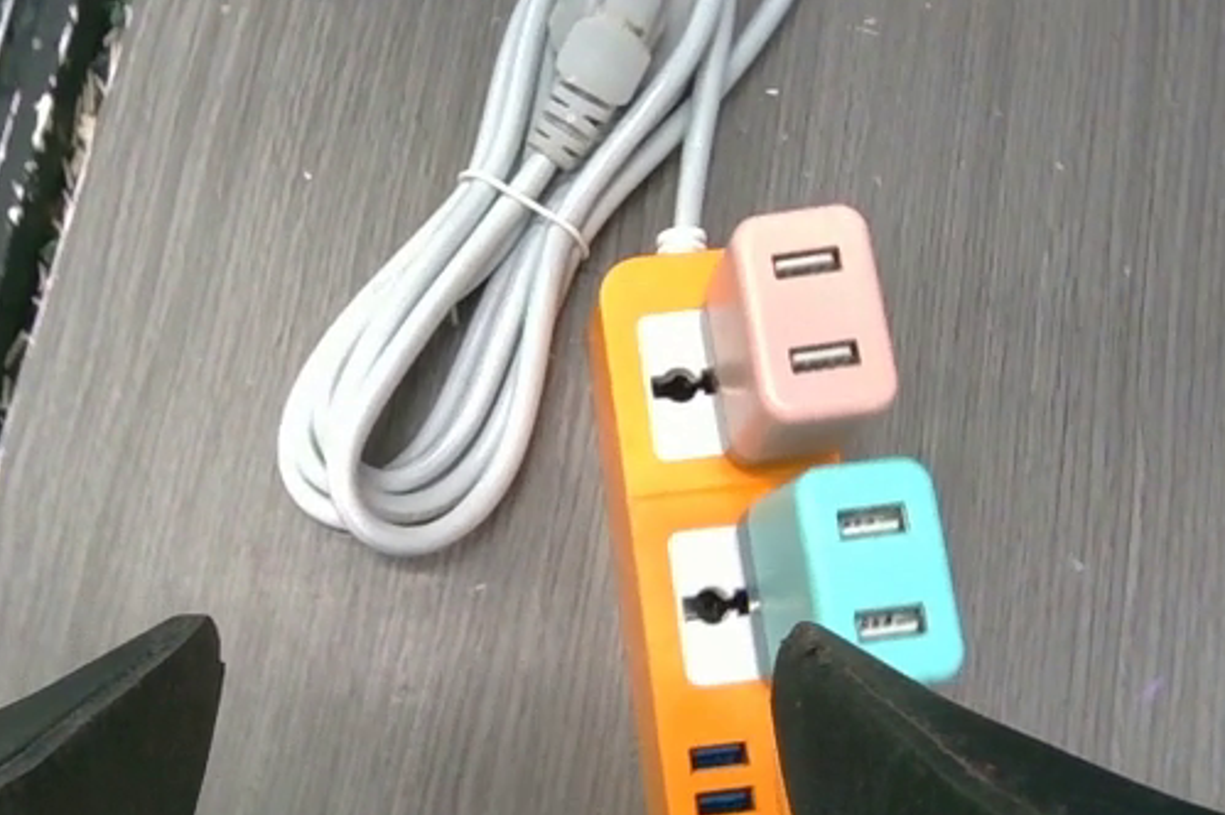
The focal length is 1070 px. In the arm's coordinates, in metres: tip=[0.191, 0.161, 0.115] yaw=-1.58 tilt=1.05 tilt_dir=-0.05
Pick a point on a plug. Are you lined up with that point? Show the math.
Plug: at (848, 570)
Going straight down, the gripper lands at: (463, 669)
Offset right in the image ≈ 0.064 m
Offset up in the image ≈ 0.015 m
Image right, in the arm's axes = (cos(yaw), sin(yaw)) = (cos(-1.58), sin(-1.58)) = (-0.009, -1.000)
Image up, in the arm's axes = (-sin(yaw), cos(yaw)) = (1.000, -0.009)
Move = offset right × image right + offset up × image up = 0.064 × (-0.009, -1.000) + 0.015 × (1.000, -0.009) = (0.014, -0.064) m
Goal = tip + move = (0.191, 0.161) + (0.014, -0.064) = (0.205, 0.097) m
Length of the move = √(0.014² + (-0.064)²) = 0.066 m
Lined up (within 0.02 m)? 0.066 ≥ 0.02, so no
